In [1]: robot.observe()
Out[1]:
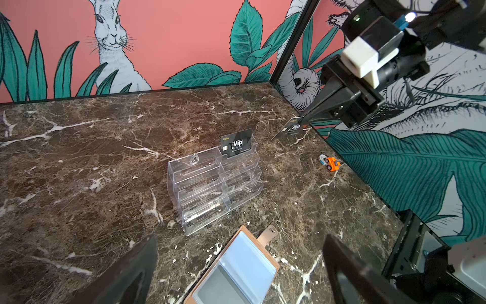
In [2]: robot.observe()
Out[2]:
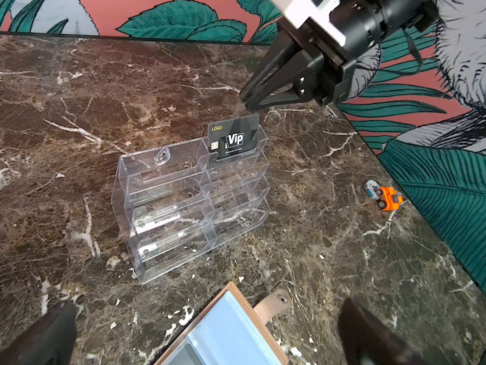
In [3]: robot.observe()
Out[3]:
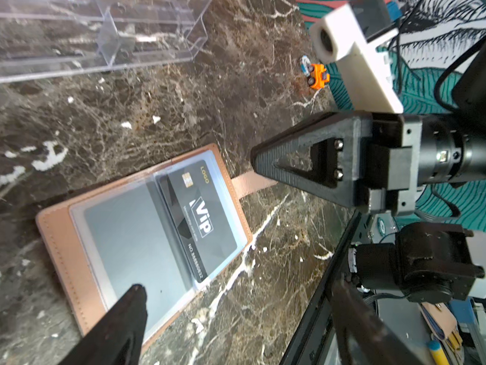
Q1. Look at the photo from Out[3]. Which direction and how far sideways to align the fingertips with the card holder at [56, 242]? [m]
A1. left 0.10 meters

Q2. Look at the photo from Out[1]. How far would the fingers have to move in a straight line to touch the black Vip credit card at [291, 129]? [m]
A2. roughly 0.24 meters

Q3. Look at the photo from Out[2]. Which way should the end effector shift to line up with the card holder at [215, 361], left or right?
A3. right

